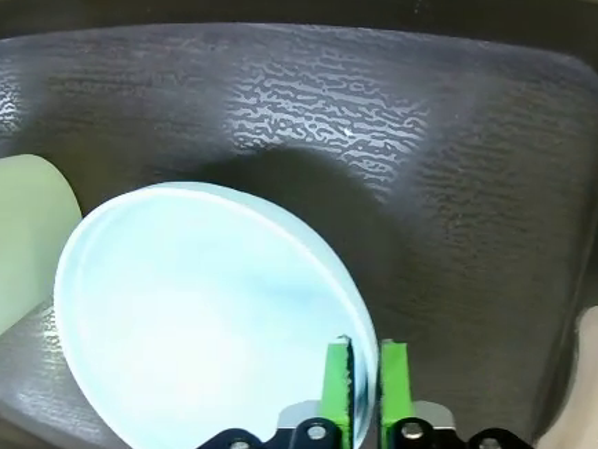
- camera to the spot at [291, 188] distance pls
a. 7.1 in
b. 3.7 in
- a
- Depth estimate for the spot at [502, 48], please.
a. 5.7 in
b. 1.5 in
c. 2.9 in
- a
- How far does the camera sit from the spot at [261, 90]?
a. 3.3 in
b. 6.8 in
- b
